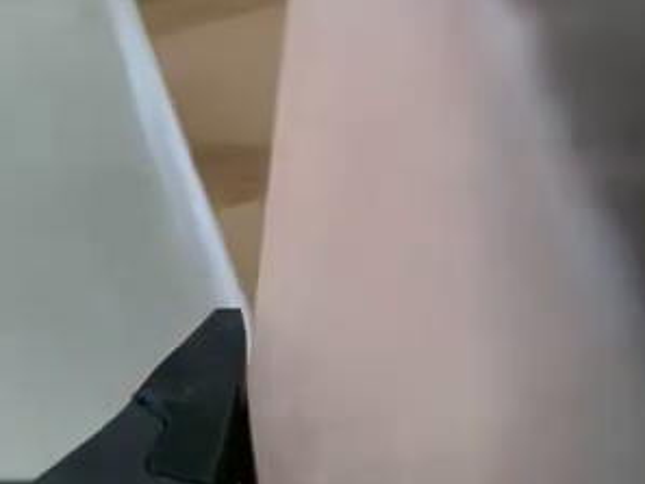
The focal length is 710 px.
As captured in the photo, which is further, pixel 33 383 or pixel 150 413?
pixel 33 383

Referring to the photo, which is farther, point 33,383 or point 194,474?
point 33,383

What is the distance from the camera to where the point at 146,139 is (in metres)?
0.206

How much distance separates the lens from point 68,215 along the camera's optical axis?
0.196m

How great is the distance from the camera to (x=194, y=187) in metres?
0.203

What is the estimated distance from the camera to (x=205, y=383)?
7.8 centimetres

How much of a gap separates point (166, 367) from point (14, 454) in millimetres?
128

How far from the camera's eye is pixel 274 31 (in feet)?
0.737

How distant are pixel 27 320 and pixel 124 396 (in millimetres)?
35

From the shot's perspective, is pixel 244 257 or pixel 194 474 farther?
pixel 244 257

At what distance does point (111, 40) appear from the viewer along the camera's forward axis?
0.675ft

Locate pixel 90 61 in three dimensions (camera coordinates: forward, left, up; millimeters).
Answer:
(204, 70, 54)

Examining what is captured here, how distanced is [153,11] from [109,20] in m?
0.015

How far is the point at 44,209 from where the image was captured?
19.4cm

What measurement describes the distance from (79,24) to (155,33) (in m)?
0.023

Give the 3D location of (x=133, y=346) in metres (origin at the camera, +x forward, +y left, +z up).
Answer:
(0.197, 0.054, -0.030)

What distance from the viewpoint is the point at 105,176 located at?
201 mm

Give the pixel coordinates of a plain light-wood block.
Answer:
[463,196]
